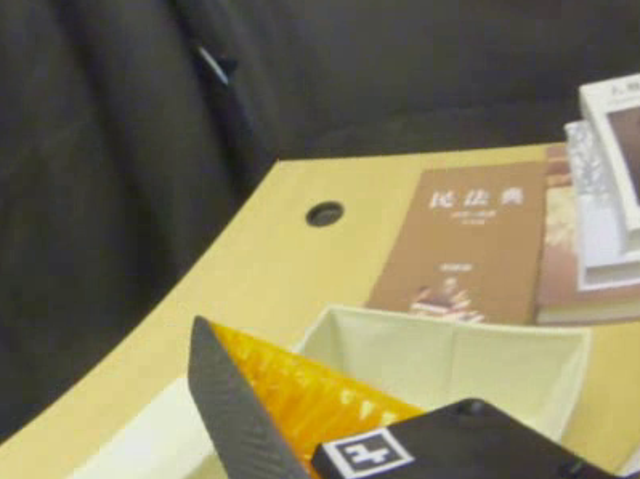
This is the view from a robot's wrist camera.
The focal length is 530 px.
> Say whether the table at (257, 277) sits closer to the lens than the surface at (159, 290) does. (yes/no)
yes
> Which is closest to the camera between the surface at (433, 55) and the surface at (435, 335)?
the surface at (435, 335)
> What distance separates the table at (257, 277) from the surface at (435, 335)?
38.5 centimeters
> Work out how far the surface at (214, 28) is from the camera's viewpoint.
88.4 centimeters
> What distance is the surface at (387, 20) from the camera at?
81.2 centimeters
